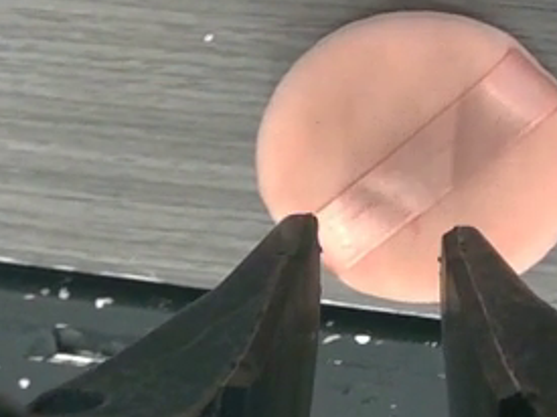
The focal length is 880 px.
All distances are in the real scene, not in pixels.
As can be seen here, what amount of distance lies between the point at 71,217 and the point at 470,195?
0.087m

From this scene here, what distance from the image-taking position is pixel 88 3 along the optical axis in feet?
0.551

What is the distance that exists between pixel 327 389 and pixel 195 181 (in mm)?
58

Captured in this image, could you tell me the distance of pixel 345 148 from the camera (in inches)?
6.25

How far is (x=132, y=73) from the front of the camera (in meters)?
0.173

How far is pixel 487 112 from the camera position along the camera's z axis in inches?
5.76

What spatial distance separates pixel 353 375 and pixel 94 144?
7.6 cm

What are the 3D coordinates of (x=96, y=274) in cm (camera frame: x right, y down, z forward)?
(-3.9, 1.4, 20.1)

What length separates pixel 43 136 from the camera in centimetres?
18.6

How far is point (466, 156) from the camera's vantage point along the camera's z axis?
15.2cm

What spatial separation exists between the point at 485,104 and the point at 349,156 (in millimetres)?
27

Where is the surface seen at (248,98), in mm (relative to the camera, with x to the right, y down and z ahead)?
(-5, -22, 170)

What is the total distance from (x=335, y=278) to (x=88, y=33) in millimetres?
70

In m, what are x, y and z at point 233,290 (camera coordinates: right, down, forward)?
(-0.005, 0.010, 0.112)

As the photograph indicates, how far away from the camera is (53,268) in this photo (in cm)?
20.3

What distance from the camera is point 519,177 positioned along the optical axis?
0.499 feet

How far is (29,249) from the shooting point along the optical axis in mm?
202

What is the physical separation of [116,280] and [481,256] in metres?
0.101
